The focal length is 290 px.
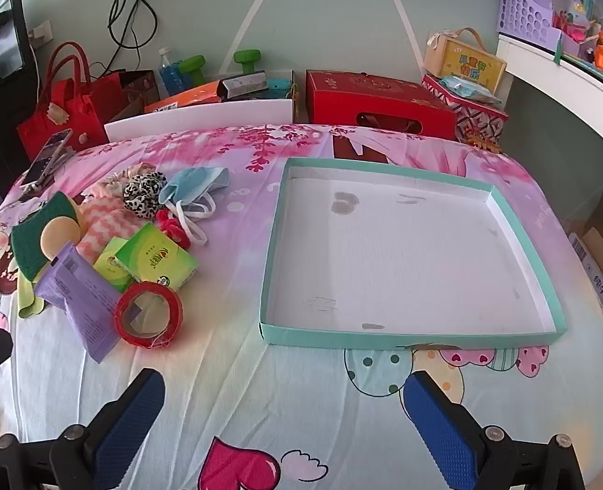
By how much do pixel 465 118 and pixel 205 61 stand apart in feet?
2.350

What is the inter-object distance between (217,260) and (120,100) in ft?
1.941

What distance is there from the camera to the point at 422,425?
83mm

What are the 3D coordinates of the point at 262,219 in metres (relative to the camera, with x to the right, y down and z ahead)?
(-0.042, -0.029, 0.312)

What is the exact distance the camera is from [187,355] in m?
0.200

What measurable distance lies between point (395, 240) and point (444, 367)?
0.459 feet

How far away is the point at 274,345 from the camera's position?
211 mm

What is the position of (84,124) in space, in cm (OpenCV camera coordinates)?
(-49.0, -30.5, 48.7)

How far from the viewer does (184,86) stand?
26.82 inches

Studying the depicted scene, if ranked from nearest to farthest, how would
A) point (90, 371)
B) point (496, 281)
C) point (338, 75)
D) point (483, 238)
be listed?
1. point (90, 371)
2. point (496, 281)
3. point (483, 238)
4. point (338, 75)

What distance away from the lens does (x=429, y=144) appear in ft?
1.543

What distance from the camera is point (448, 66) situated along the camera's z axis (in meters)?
0.596

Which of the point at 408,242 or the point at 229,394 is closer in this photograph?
the point at 229,394

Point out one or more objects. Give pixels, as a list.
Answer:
- tray (410, 334)

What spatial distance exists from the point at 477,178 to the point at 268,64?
2.060ft

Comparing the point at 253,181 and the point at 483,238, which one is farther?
the point at 253,181

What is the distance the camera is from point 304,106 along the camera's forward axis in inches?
26.73

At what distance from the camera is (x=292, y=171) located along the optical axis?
36.0 cm
